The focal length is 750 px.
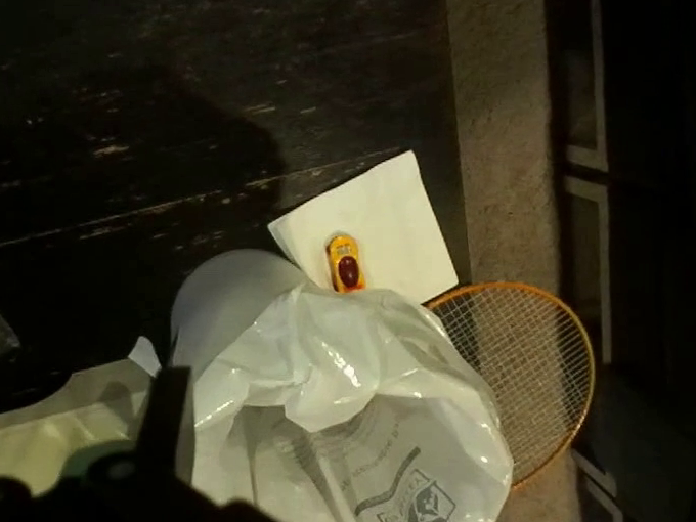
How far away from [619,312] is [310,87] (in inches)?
23.99

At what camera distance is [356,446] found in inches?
25.18

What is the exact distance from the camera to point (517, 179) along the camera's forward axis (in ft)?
3.810

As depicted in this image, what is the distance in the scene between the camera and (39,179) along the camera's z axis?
27.45 inches

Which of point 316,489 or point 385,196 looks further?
point 385,196

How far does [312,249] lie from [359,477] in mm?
266

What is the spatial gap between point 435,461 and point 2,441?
406 millimetres

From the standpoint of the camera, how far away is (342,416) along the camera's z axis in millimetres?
488

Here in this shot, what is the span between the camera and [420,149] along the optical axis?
0.805 metres

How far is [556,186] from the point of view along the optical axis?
1.166 m

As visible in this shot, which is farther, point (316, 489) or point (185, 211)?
point (185, 211)

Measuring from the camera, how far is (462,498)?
1.794ft

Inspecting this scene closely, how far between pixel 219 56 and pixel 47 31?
15.8cm

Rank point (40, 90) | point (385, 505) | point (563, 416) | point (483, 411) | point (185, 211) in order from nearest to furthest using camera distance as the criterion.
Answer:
point (483, 411)
point (385, 505)
point (40, 90)
point (185, 211)
point (563, 416)

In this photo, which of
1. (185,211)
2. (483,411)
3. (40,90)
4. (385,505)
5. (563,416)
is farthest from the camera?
(563,416)

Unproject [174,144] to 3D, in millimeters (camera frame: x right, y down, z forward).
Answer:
(-170, -114, 726)

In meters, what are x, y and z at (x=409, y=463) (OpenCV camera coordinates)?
(0.048, 0.159, 0.591)

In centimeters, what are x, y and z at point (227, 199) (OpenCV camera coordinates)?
(-12.3, -6.3, 75.9)

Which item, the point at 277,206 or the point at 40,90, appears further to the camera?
the point at 277,206

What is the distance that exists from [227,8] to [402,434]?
0.418 m

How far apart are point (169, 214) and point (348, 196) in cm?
18.7

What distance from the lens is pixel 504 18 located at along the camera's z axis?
41.38 inches

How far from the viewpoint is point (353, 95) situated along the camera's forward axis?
0.766 meters
